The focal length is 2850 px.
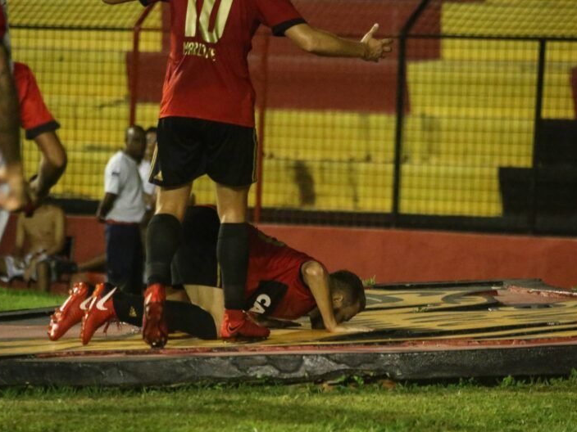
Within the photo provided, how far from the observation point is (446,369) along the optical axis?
1320cm

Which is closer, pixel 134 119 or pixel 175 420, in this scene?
pixel 175 420

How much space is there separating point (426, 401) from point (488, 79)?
16.3 meters

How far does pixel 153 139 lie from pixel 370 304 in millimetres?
8799

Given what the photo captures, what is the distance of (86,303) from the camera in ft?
47.9

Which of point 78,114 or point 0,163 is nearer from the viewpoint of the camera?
point 0,163

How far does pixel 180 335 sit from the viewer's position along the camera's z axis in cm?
1507

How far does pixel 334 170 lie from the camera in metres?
28.8

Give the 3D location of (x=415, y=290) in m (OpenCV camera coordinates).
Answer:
(0.93, 0.55, 20.85)

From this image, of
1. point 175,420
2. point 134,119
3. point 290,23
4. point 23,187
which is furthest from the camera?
point 134,119

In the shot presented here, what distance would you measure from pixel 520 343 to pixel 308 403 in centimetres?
197

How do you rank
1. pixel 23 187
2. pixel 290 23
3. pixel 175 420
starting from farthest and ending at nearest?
pixel 290 23, pixel 175 420, pixel 23 187

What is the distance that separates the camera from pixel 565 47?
30.7 m

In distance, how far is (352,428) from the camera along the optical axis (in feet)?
36.7

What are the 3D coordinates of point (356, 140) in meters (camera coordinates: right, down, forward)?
(0.71, -0.78, 29.35)

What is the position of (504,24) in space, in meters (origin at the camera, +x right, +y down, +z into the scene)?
(2.36, -2.10, 31.17)

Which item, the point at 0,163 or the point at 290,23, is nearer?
the point at 0,163

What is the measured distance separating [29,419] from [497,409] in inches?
80.8

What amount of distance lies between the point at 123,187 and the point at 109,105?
446cm

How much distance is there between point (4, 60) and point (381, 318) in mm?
9056

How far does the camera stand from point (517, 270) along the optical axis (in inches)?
1033

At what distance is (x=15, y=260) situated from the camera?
28.4 m

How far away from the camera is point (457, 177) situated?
91.5ft
